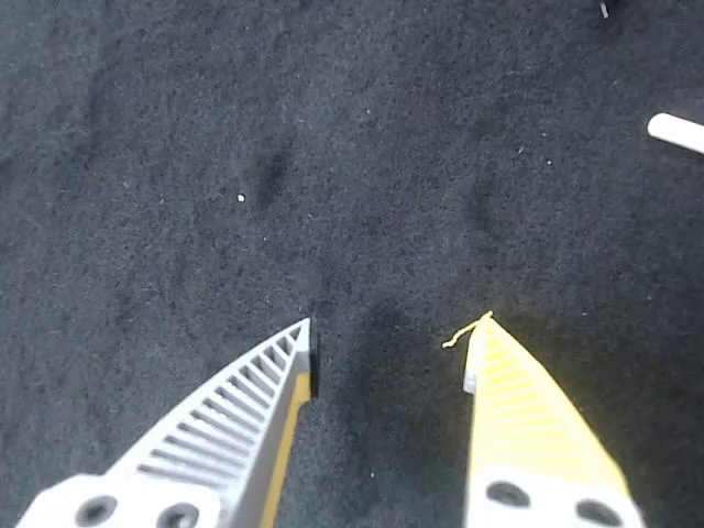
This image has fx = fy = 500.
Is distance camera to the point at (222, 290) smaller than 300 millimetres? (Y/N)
Y
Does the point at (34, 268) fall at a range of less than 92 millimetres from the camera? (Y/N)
N
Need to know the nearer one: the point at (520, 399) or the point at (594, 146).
the point at (520, 399)
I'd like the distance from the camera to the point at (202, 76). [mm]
around 166 millimetres
